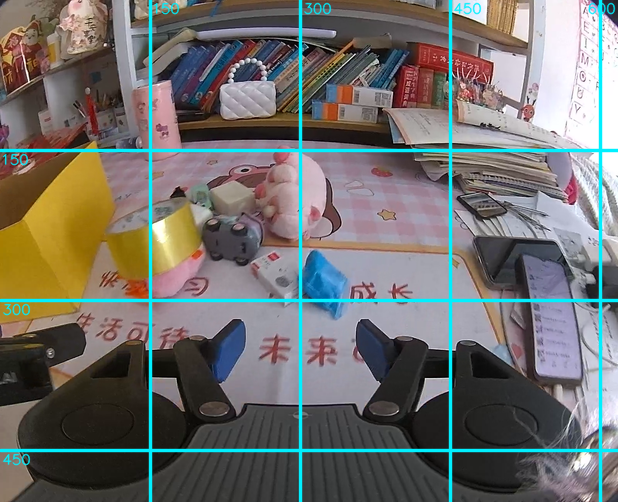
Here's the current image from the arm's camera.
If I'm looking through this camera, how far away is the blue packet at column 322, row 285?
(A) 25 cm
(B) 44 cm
A
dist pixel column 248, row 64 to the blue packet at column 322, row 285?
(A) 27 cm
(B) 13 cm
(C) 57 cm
C
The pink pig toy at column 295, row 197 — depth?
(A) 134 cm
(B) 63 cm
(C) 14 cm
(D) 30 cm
D
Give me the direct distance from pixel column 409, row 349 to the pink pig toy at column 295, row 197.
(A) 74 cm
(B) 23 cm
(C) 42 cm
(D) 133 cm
B
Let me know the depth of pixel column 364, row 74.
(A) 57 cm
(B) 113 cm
A
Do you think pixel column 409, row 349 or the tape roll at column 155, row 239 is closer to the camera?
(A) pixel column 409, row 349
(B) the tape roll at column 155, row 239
A
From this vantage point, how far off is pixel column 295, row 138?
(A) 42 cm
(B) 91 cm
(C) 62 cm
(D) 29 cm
C
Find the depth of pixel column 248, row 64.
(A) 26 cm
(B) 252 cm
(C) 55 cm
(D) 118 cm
C
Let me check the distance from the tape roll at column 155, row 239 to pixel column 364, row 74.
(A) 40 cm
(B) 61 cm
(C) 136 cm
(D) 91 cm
B
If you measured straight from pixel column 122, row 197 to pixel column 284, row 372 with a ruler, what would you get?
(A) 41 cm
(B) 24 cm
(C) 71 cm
A
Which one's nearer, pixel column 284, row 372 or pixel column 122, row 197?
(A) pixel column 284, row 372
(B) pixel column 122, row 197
A
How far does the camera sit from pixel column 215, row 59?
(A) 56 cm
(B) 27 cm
A
